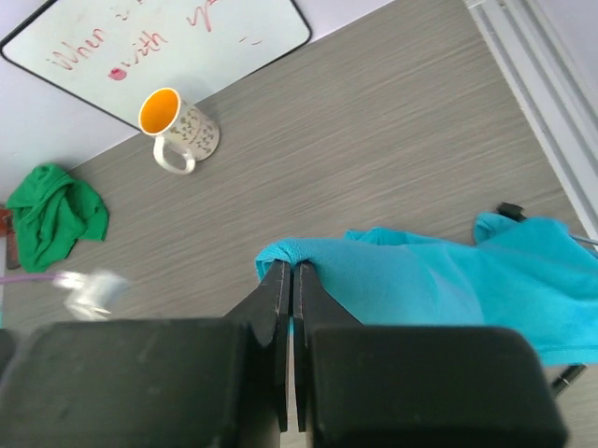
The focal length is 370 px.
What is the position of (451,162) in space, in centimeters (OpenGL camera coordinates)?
(21.5, 8.7, -51.9)

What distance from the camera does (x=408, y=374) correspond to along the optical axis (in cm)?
3.2

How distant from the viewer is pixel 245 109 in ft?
2.263

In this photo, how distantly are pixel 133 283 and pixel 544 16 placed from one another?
817 millimetres

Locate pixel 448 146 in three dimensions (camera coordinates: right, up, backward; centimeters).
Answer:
(21.4, 11.2, -52.6)

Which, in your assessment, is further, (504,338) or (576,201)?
(576,201)

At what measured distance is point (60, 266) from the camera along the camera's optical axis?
78.1 cm

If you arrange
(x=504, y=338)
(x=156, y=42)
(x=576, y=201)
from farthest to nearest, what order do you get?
1. (x=156, y=42)
2. (x=576, y=201)
3. (x=504, y=338)

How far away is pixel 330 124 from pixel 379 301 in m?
0.472

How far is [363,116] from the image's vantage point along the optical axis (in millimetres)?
591

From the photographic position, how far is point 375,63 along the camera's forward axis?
606 millimetres

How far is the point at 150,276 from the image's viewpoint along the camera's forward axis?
676 mm

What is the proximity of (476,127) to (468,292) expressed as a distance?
266 millimetres

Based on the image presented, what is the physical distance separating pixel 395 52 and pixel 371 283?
1.744 feet

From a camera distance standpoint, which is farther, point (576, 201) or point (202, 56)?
point (202, 56)

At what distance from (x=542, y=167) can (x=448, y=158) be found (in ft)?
0.385

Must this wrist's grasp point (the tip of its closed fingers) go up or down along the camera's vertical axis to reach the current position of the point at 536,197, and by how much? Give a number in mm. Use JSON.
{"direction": "up", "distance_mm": 52}

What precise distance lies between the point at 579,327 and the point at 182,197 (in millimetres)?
620

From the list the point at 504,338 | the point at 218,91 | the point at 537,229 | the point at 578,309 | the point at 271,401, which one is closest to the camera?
the point at 504,338

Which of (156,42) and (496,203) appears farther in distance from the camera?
(156,42)

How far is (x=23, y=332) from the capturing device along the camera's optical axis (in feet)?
2.532

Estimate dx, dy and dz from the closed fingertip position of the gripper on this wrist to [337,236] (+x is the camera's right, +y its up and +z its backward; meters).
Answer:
(0.059, -0.002, -0.408)

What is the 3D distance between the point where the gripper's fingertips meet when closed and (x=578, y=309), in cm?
33.8

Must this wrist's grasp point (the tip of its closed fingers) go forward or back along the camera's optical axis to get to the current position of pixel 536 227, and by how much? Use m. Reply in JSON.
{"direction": "forward", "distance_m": 0.258}

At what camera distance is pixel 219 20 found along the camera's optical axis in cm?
58.1

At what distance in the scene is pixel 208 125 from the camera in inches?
26.11

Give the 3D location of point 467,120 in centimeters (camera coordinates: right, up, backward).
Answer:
(24.1, 14.8, -52.4)
